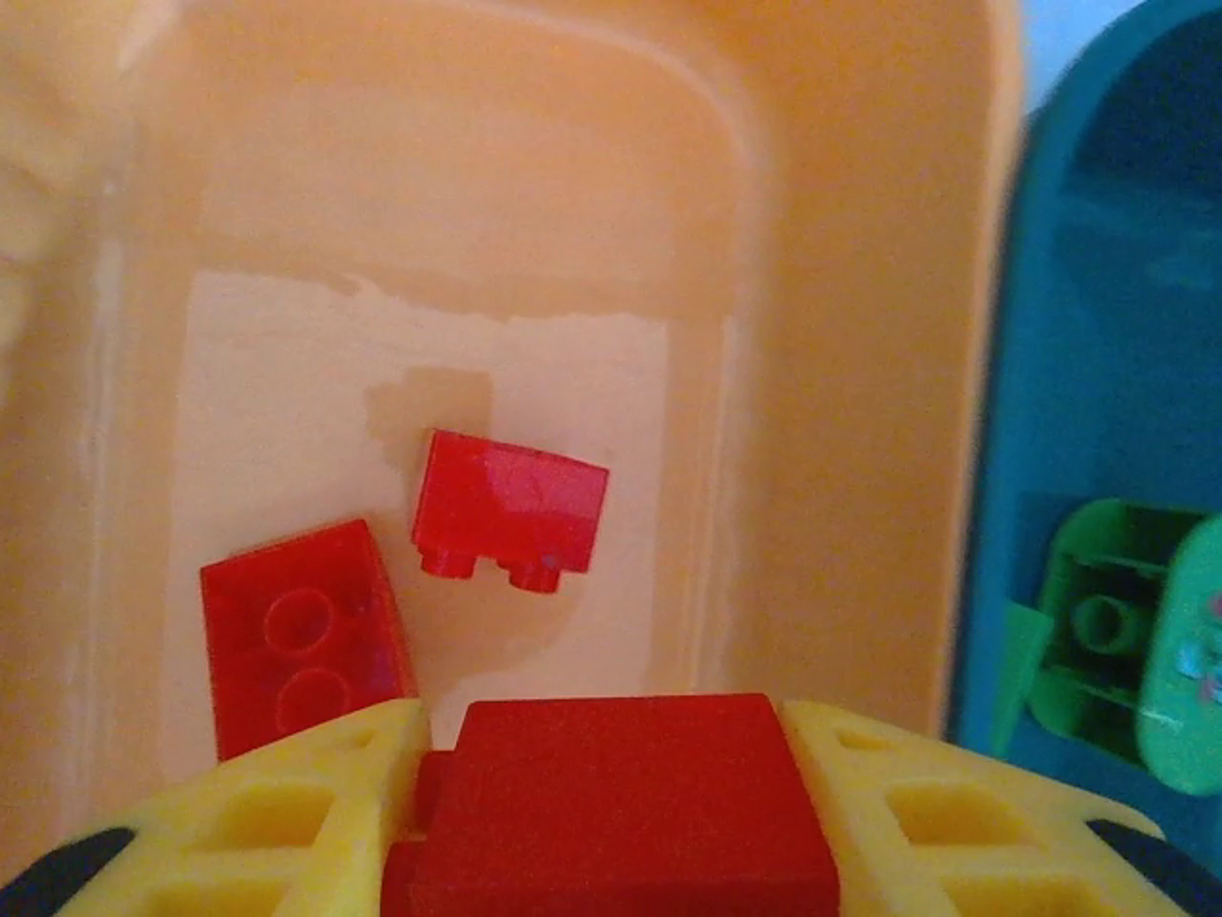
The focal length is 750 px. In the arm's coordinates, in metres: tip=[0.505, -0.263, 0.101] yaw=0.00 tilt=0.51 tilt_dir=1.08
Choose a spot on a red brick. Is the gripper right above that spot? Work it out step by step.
Red brick: pixel (631, 791)
Spot straight below the gripper: (606, 744)
Offset right in the picture ≈ -0.003 m
Offset up in the picture ≈ 0.003 m
Picture right, in the arm's axes = (cos(yaw), sin(yaw)) = (cos(0.00), sin(0.00)) = (1.000, 0.000)
Picture up, in the arm's axes = (-sin(yaw), cos(yaw)) = (0.000, 1.000)
Move = offset right * picture right + offset up * picture up = -0.003 * (1.000, 0.000) + 0.003 * (0.000, 1.000) = (-0.003, 0.003) m
New position = tip + move = (0.505, -0.263) + (-0.003, 0.003) = (0.502, -0.260) m
Distance to move = sqrt((-0.003)^2 + 0.003^2) = 0.004 m
Lined up (within 0.02 m)? 0.004 < 0.02, so yes
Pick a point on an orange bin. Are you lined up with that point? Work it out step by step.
Orange bin: pixel (860, 383)
Spot straight below the gripper: (606, 744)
Offset right in the picture ≈ 0.058 m
Offset up in the picture ≈ 0.048 m
Picture right, in the arm's axes = (cos(yaw), sin(yaw)) = (cos(0.00), sin(0.00)) = (1.000, 0.000)
Picture up, in the arm's axes = (-sin(yaw), cos(yaw)) = (0.000, 1.000)
Move = offset right * picture right + offset up * picture up = 0.058 * (1.000, 0.000) + 0.048 * (0.000, 1.000) = (0.058, 0.048) m
New position = tip + move = (0.505, -0.263) + (0.058, 0.048) = (0.563, -0.215) m
Distance to move = sqrt(0.058^2 + 0.048^2) = 0.075 m
Lined up (within 0.02 m)? 0.075 >= 0.02, so no
